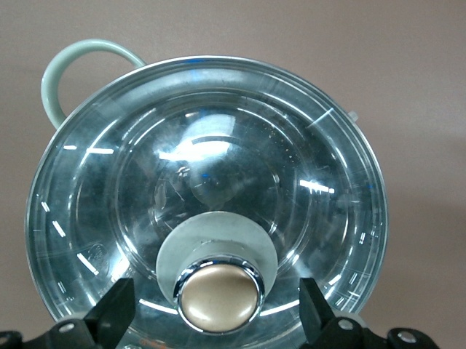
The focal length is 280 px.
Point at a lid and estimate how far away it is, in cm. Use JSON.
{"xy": [190, 137], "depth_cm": 21.6}
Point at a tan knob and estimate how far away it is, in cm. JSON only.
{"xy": [219, 294], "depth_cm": 13.3}
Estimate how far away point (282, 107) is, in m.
0.191
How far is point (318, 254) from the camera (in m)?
0.220
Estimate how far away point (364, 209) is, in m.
0.198
